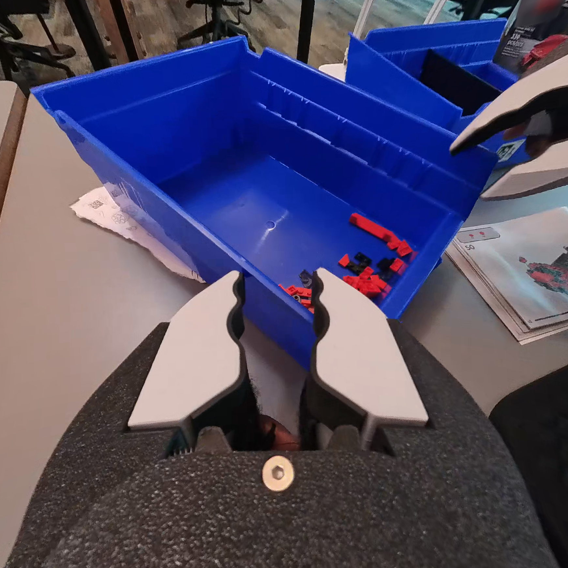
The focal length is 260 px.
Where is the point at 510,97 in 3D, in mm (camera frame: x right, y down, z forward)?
(160, -132, 194)

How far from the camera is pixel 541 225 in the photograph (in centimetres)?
32.4

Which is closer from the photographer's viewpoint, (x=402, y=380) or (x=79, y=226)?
(x=402, y=380)

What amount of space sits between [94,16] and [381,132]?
3984 millimetres

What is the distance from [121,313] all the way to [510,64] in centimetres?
83.8

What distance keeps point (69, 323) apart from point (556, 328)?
0.429m

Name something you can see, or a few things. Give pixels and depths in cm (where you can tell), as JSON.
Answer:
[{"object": "printed paper", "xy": [128, 221]}, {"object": "blue bin", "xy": [176, 120], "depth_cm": 27.7}, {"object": "grey table", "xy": [67, 316], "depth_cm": 21.3}, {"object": "instruction booklet", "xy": [538, 269], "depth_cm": 28.4}]

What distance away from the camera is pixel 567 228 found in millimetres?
324

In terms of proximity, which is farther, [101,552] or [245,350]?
[245,350]

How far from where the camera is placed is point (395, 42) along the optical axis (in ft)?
1.250

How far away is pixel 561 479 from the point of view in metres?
0.164

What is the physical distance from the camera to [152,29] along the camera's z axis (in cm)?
254.9

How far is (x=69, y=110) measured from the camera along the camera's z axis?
0.674 ft

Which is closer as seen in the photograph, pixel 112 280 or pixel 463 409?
pixel 463 409

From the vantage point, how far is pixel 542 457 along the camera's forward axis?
17.0cm

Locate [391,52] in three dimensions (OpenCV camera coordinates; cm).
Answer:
(15.2, -32.9, 38.8)

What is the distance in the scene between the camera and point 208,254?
16.6 centimetres

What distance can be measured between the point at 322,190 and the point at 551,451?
0.295 metres
